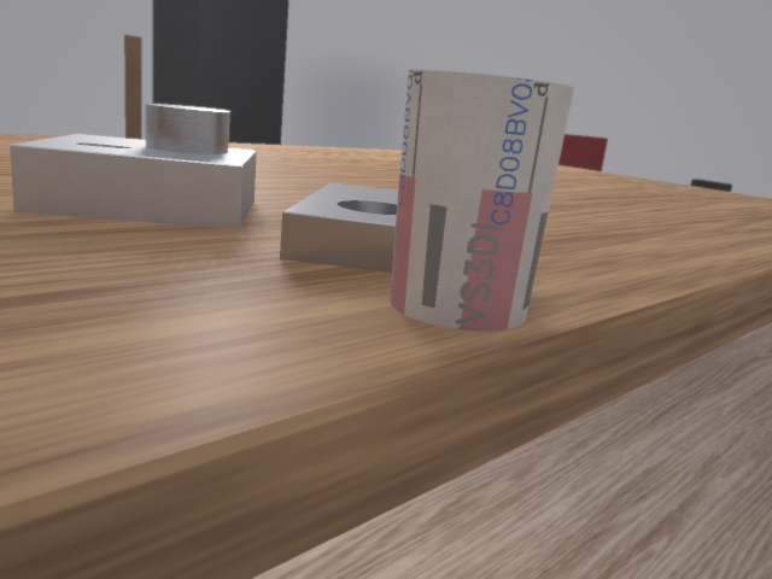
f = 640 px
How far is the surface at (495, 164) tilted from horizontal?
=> 88°
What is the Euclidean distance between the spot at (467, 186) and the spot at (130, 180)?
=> 147mm
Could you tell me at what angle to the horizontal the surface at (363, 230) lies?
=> 90°
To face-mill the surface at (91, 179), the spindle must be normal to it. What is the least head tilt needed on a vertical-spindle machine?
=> 90°
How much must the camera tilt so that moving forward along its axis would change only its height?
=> 74°
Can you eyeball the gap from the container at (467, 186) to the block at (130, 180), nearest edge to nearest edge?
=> 88mm
